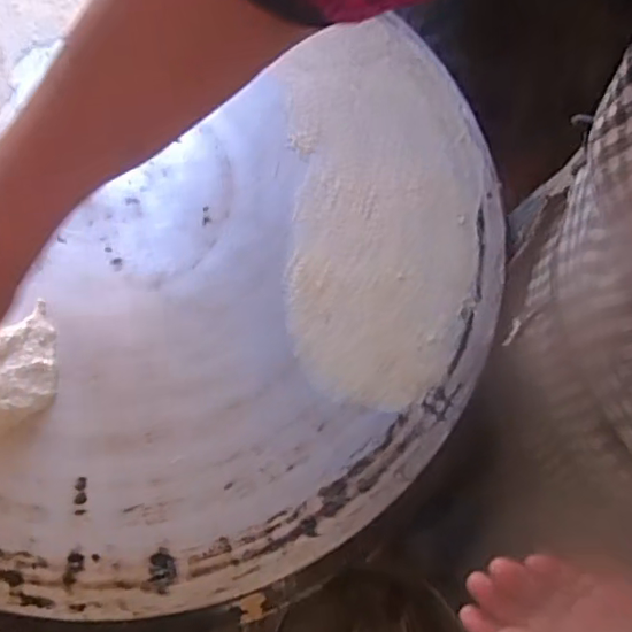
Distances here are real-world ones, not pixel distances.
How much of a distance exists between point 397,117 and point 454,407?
0.833 feet

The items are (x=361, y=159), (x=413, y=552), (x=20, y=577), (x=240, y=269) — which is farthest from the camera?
(x=413, y=552)

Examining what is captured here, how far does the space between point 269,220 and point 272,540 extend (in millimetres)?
243

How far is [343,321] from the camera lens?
517mm

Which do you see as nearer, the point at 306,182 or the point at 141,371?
the point at 141,371

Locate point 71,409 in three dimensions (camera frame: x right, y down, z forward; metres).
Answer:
(-0.177, 0.068, 0.456)

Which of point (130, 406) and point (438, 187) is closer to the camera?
point (130, 406)

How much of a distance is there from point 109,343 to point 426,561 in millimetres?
699

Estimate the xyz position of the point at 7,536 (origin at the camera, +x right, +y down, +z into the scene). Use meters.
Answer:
(-0.213, 0.152, 0.427)

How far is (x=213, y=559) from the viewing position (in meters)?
0.446

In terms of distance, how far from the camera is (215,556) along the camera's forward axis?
17.59 inches

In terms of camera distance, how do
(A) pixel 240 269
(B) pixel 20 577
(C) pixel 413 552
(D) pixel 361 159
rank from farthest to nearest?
(C) pixel 413 552 > (D) pixel 361 159 > (A) pixel 240 269 > (B) pixel 20 577

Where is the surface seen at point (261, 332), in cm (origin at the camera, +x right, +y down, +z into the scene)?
(-4.3, 1.3, 49.9)

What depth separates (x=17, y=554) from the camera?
1.394 ft

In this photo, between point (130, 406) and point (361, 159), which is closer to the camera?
point (130, 406)

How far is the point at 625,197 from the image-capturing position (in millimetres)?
257

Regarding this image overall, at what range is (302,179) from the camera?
0.551 metres

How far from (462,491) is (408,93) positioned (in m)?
0.646

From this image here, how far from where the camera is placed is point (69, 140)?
0.991ft

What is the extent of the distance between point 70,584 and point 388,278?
32.4cm

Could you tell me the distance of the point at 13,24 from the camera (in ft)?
1.879

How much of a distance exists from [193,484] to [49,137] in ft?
0.861

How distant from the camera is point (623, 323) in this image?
0.989ft
